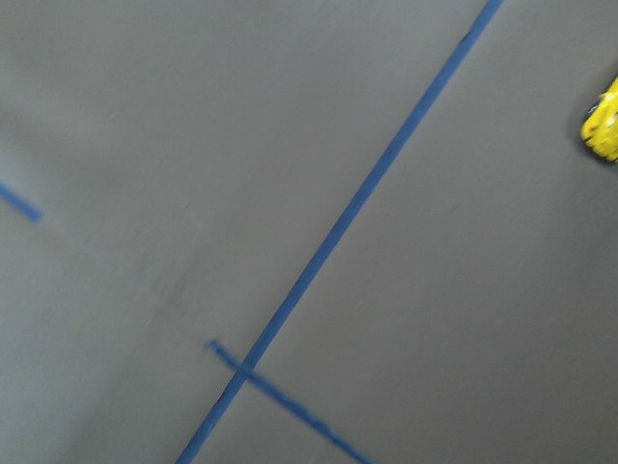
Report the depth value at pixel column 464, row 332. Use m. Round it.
0.33 metres.
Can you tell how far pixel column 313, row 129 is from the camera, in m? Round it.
0.35 metres.
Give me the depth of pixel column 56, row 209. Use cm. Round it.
36 centimetres.
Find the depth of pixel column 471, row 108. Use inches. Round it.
13 inches.
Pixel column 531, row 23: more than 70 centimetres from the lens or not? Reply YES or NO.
NO.
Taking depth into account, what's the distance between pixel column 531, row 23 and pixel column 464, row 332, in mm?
239 millimetres.
